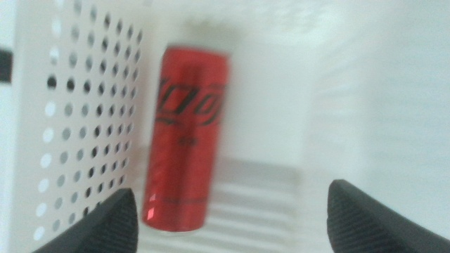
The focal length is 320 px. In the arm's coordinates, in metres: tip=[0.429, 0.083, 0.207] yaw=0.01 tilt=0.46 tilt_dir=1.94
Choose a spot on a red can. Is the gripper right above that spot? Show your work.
Red can: pixel (187, 133)
Where the gripper would land: (265, 165)
Offset right in the picture ≈ -0.053 m
Offset up in the picture ≈ 0.031 m
Picture right, in the arm's axes = (cos(yaw), sin(yaw)) = (cos(0.01), sin(0.01)) = (1.000, 0.010)
Picture up, in the arm's axes = (-sin(yaw), cos(yaw)) = (-0.010, 1.000)
Move = offset right × picture right + offset up × picture up = -0.053 × (1.000, 0.010) + 0.031 × (-0.010, 1.000) = (-0.053, 0.030) m
Target = tip + move = (0.429, 0.083) + (-0.053, 0.030) = (0.376, 0.113) m
Distance to move = √((-0.053)² + 0.030²) = 0.061 m
Lined up (within 0.02 m)? 0.061 ≥ 0.02, so no
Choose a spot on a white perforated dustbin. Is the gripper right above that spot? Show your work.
White perforated dustbin: pixel (77, 105)
Where the gripper would land: (265, 165)
Offset right in the picture ≈ -0.115 m
Offset up in the picture ≈ 0.052 m
Picture right, in the arm's axes = (cos(yaw), sin(yaw)) = (cos(0.01), sin(0.01)) = (1.000, 0.010)
Picture up, in the arm's axes = (-sin(yaw), cos(yaw)) = (-0.010, 1.000)
Move = offset right × picture right + offset up × picture up = -0.115 × (1.000, 0.010) + 0.052 × (-0.010, 1.000) = (-0.116, 0.051) m
Target = tip + move = (0.429, 0.083) + (-0.116, 0.051) = (0.313, 0.134) m
Distance to move = √((-0.116)² + 0.051²) = 0.127 m
Lined up (within 0.02 m)? 0.127 ≥ 0.02, so no
